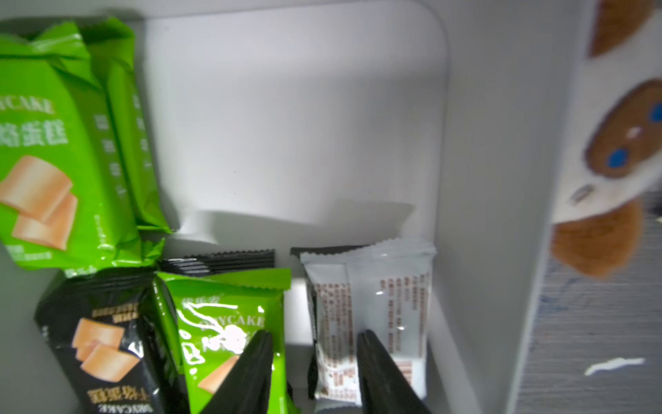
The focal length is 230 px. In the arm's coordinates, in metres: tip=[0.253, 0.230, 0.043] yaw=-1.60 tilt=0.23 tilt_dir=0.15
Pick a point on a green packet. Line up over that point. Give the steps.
Green packet: at (221, 323)
Where the gripper would land: (323, 335)
Error right in the image: about -0.040 m
Error up in the image: about 0.008 m
Image right, in the arm's axes = (cos(yaw), sin(yaw)) = (cos(-1.60), sin(-1.60)) = (-0.029, -1.000)
Image up, in the arm's axes = (-sin(yaw), cos(yaw)) = (1.000, -0.029)
Move = error right * image right + error up * image up = -0.040 * (-0.029, -1.000) + 0.008 * (1.000, -0.029) = (0.009, 0.040) m
Target = tip + move = (0.253, 0.230) + (0.009, 0.040) = (0.262, 0.270) m
Length of the move = sqrt(0.009^2 + 0.040^2) = 0.041 m
Lined up before moving (within 0.02 m)? 0.041 >= 0.02, so no
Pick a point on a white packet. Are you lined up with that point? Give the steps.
White packet: at (379, 301)
Where the gripper would land: (323, 335)
Error right in the image: about 0.023 m
Error up in the image: about 0.015 m
Image right, in the arm's axes = (cos(yaw), sin(yaw)) = (cos(-1.60), sin(-1.60)) = (-0.029, -1.000)
Image up, in the arm's axes = (-sin(yaw), cos(yaw)) = (1.000, -0.029)
Move = error right * image right + error up * image up = 0.023 * (-0.029, -1.000) + 0.015 * (1.000, -0.029) = (0.014, -0.023) m
Target = tip + move = (0.253, 0.230) + (0.014, -0.023) = (0.267, 0.207) m
Length of the move = sqrt(0.014^2 + (-0.023)^2) = 0.027 m
Lined up (within 0.02 m)? 0.027 >= 0.02, so no
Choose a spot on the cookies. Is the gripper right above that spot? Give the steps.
Cookies: at (53, 161)
Where the gripper would land: (323, 335)
Error right in the image: about -0.089 m
Error up in the image: about 0.066 m
Image right, in the arm's axes = (cos(yaw), sin(yaw)) = (cos(-1.60), sin(-1.60)) = (-0.029, -1.000)
Image up, in the arm's axes = (-sin(yaw), cos(yaw)) = (1.000, -0.029)
Move = error right * image right + error up * image up = -0.089 * (-0.029, -1.000) + 0.066 * (1.000, -0.029) = (0.069, 0.087) m
Target = tip + move = (0.253, 0.230) + (0.069, 0.087) = (0.322, 0.317) m
Length of the move = sqrt(0.069^2 + 0.087^2) = 0.111 m
Lined up (within 0.02 m)? 0.111 >= 0.02, so no
